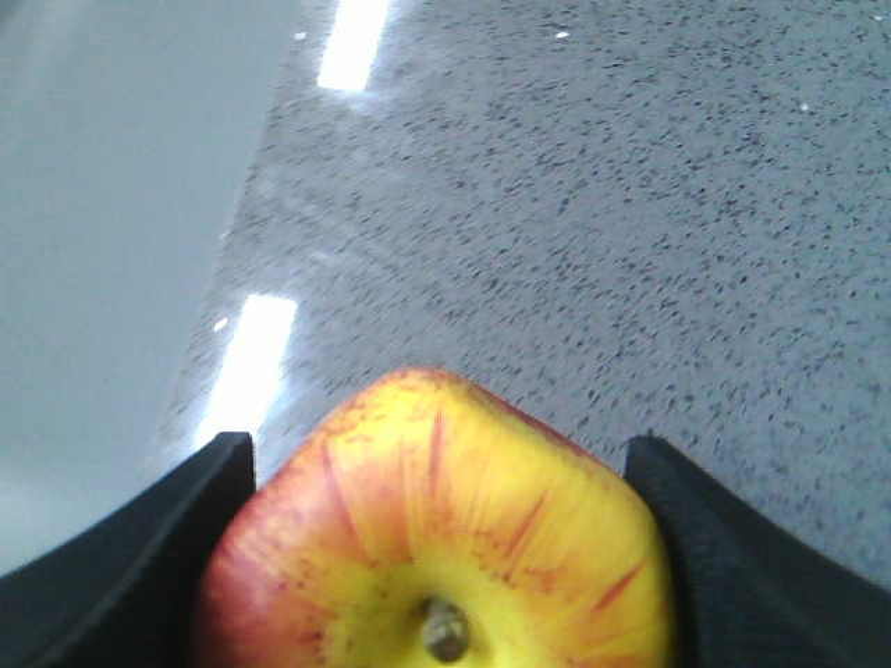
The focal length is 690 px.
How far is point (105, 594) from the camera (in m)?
0.068
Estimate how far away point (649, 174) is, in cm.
28.3
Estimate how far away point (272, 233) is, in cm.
29.1
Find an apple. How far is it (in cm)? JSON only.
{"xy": [435, 529], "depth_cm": 8.4}
